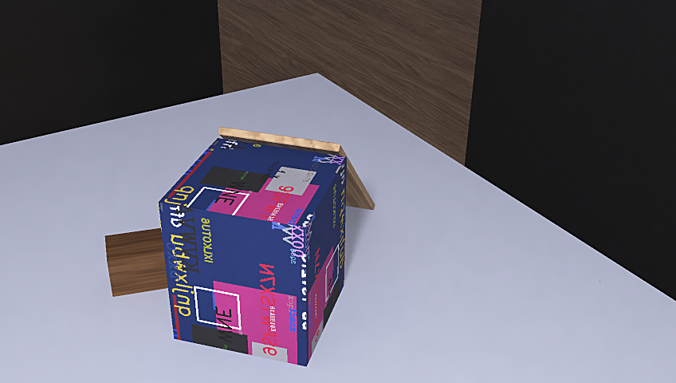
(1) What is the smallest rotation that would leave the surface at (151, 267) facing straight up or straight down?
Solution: 90 deg
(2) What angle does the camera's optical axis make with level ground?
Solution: 31 deg
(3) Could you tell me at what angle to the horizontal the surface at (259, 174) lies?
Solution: 0 deg
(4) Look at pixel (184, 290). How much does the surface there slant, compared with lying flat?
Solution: 90 deg
